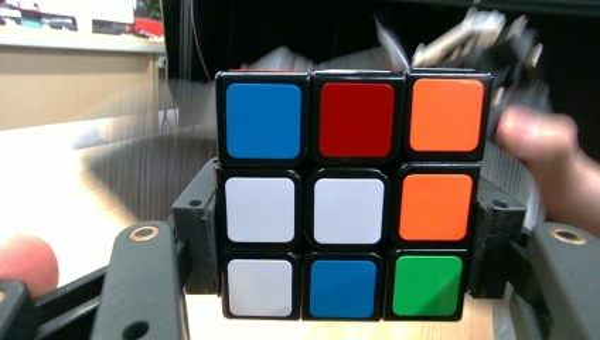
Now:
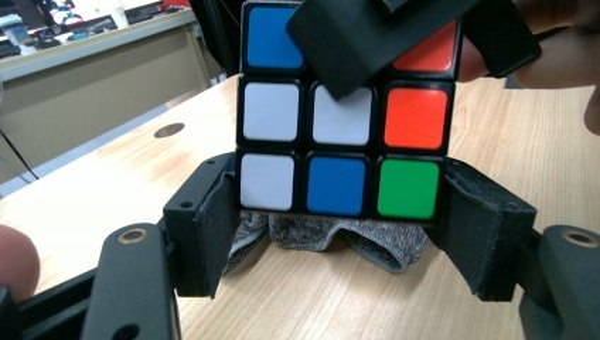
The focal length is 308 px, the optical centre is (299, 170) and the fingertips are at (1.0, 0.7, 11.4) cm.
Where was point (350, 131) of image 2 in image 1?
[358, 228]
